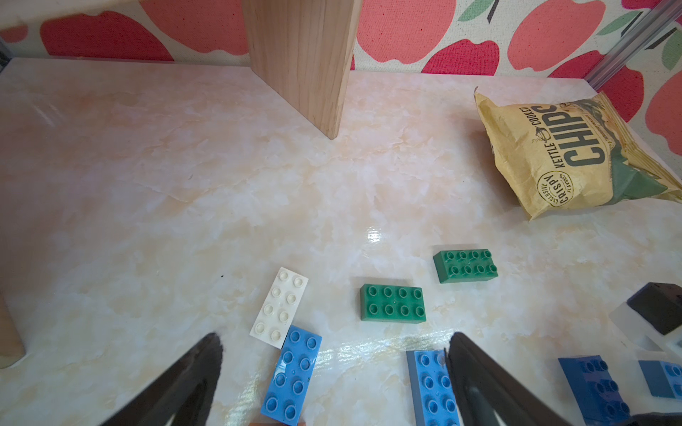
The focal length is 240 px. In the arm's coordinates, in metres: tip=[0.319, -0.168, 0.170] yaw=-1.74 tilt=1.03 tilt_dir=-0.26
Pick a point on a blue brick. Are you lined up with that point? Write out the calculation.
Blue brick: pixel (429, 377)
Where the gripper would land if lowered straight down: (314, 355)
Gap right in the image: about 0.104 m
Gap up in the image: about -0.017 m
Image right, in the arm's axes = (cos(yaw), sin(yaw)) = (cos(-1.74), sin(-1.74)) = (-0.168, -0.986)
Image up, in the arm's axes = (-sin(yaw), cos(yaw)) = (0.986, -0.168)
Move = gap right * image right + gap up * image up = 0.104 * (-0.168, -0.986) + (-0.017) * (0.986, -0.168) = (-0.034, -0.100) m
New position = tip + move = (0.319, -0.168) + (-0.034, -0.100) = (0.285, -0.268) m
Length of the move = sqrt((-0.034)^2 + (-0.100)^2) = 0.106 m
Lined up (within 0.02 m)? 0.106 >= 0.02, so no
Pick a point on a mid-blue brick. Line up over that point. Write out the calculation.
Mid-blue brick: pixel (282, 405)
Where the gripper would land if lowered straight down: (314, 355)
Gap right in the image: about -0.025 m
Gap up in the image: about -0.033 m
Image right, in the arm's axes = (cos(yaw), sin(yaw)) = (cos(-1.74), sin(-1.74)) = (-0.168, -0.986)
Image up, in the arm's axes = (-sin(yaw), cos(yaw)) = (0.986, -0.168)
Move = gap right * image right + gap up * image up = -0.025 * (-0.168, -0.986) + (-0.033) * (0.986, -0.168) = (-0.028, 0.030) m
New position = tip + move = (0.319, -0.168) + (-0.028, 0.030) = (0.291, -0.138) m
Length of the move = sqrt((-0.028)^2 + 0.030^2) = 0.041 m
Lined up before the move (within 0.02 m)? 0.041 >= 0.02, so no
